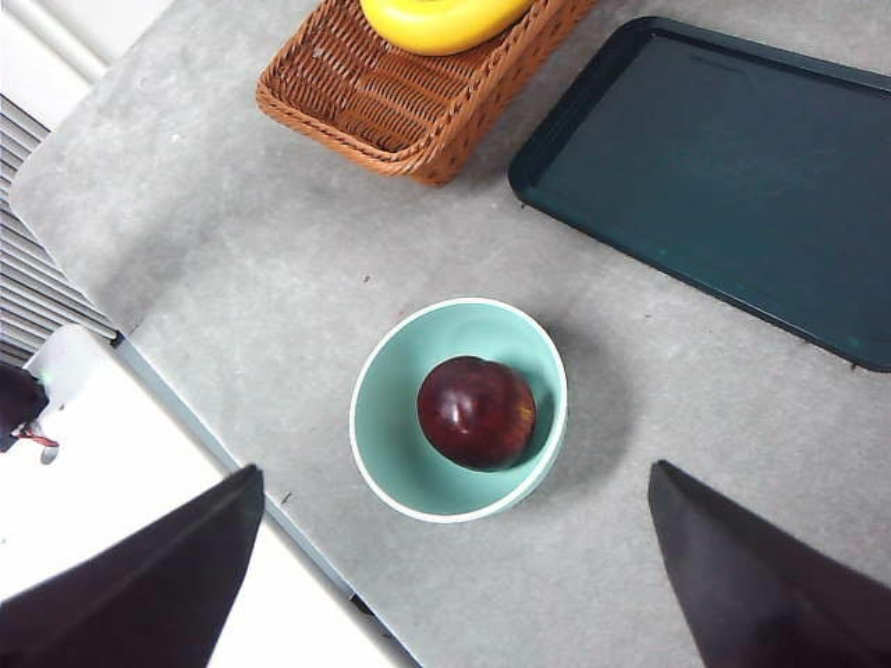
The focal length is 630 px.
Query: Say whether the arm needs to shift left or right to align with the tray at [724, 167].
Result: Easy: right.
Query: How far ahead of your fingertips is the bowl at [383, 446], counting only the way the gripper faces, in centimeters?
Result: Something like 20.0 centimeters.
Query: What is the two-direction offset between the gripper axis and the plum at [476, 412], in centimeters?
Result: In the end effector's frame, pointing the fingers straight at the plum at [476, 412] calls for a shift of 0.9 centimeters to the right and 7.9 centimeters down.
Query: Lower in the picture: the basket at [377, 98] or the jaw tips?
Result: The jaw tips are lower in the picture.
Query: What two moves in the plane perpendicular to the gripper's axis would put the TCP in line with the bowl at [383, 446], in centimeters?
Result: The alignment correction needed for the bowl at [383, 446] in the gripper's frame is 4.1 centimeters to the left and 11.4 centimeters down.
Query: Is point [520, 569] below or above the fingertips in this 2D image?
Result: In the 2D image, point [520, 569] is below the fingertips.
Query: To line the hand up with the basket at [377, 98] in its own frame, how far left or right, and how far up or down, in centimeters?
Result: Move 6.3 centimeters to the left and 6.5 centimeters up.
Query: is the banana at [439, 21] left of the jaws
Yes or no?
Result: Yes.
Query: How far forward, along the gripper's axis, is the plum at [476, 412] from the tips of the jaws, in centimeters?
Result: 17.3 centimeters ahead.
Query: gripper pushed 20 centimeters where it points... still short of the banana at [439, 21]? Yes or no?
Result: Yes.
